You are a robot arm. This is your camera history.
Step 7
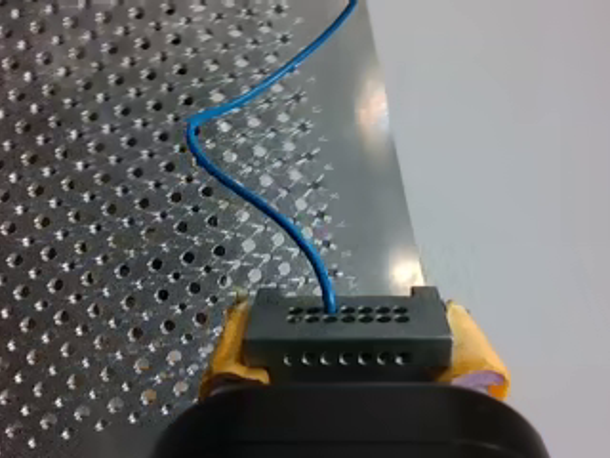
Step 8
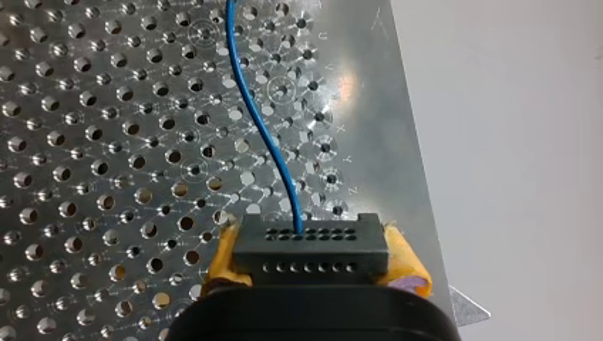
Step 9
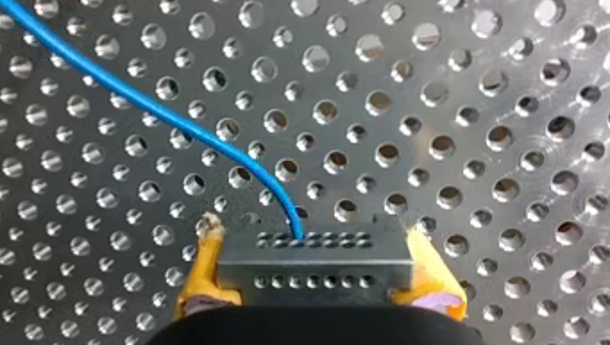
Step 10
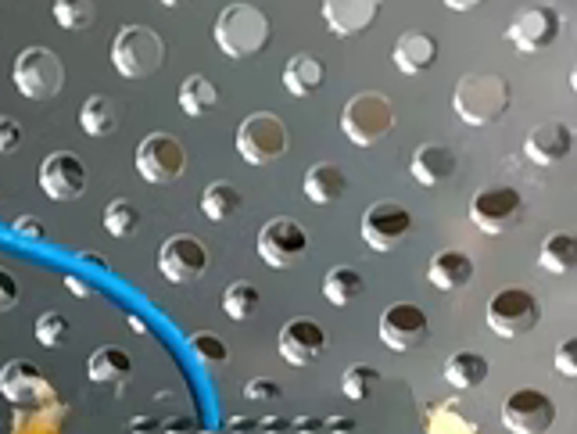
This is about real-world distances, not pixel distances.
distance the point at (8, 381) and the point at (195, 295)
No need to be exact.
~2 in.
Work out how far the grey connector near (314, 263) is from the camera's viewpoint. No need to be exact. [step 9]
~4 in.
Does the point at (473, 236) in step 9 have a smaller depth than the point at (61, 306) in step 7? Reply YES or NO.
YES.
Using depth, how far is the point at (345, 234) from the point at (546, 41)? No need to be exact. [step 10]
~2 in.
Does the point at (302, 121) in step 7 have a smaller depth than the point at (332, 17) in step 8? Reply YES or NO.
NO.
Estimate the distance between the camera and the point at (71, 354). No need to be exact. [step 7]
~14 in.
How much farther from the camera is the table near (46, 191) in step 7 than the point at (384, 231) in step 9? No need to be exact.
10 in.
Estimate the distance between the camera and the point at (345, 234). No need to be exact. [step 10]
~8 in.
